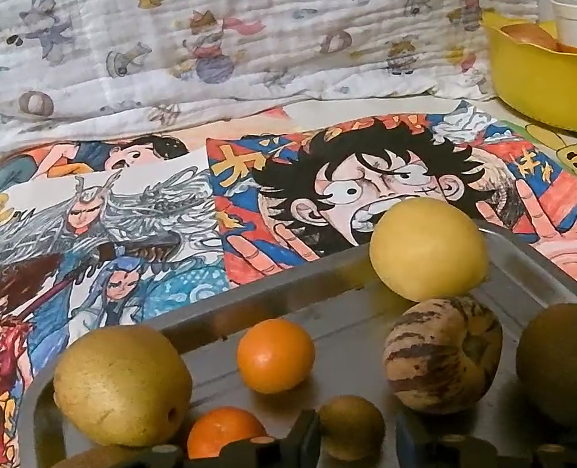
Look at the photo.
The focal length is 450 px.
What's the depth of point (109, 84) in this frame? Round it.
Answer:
41 cm
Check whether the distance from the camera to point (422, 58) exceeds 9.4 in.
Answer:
yep
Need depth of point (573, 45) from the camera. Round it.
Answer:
37 cm
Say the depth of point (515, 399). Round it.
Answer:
18 cm
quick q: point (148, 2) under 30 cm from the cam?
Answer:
nope
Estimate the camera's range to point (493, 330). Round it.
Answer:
17 cm
